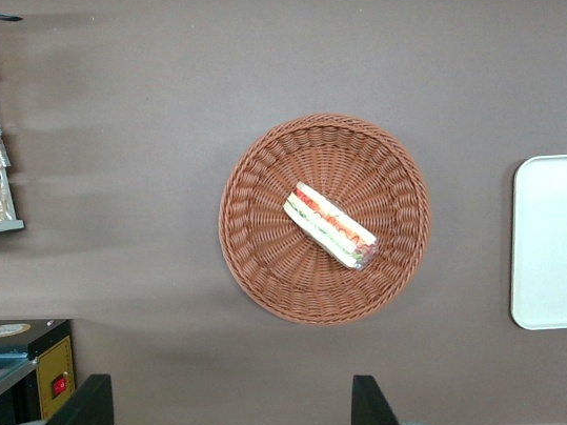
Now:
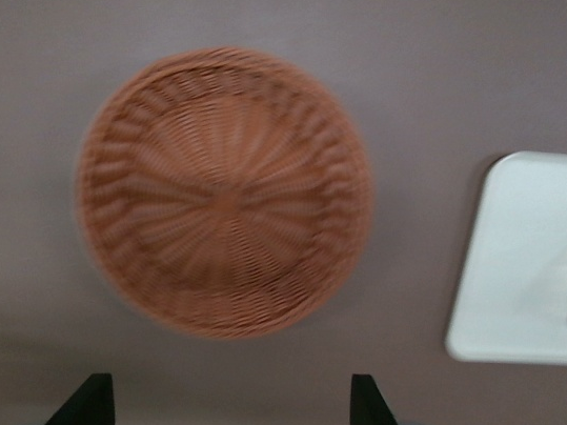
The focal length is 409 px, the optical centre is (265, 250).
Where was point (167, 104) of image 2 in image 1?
[274, 158]
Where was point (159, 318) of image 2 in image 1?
[282, 313]
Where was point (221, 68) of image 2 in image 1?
[310, 129]
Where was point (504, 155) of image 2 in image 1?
[524, 161]
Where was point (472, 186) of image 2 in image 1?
[505, 187]
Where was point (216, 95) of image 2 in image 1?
[306, 148]
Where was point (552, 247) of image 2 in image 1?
out of view
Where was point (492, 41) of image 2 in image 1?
[496, 83]
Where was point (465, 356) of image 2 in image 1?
[531, 328]
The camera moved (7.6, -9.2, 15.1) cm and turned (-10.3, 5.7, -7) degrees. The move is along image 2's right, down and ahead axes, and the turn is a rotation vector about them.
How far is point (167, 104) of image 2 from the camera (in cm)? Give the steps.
Same point in image 1: (274, 158)
Lens distortion: small
Corrected for the turn = (274, 158) rotated by (10.3, -5.7, 7) degrees = (249, 76)
Disparity in x = 249 - 167 = 82 px
Pixels from centre = 249 - 265 = -16 px
Depth = (focal length · move right - pixels from centre · move ahead) / disparity = (409 · 7.6 - (-16) · 15.1) / 82 = (3108.4 - (-241.6)) / 82 = 3350 / 82 = 40.9 cm
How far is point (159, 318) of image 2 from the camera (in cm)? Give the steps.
Same point in image 1: (282, 313)
Lens distortion: small
Corrected for the turn = (282, 313) rotated by (10.3, -5.7, 7) degrees = (238, 238)
Disparity in y = 238 - 318 = -80 px
Pixels from centre = 238 - 250 = -12 px
Depth = (focal length · move down - pixels from centre · move ahead) / disparity = (409 · (-9.2) - (-12) · 15.1) / (-80) = (-3762.8 - (-181.2)) / (-80) = -3581.6 / (-80) = 44.8 cm
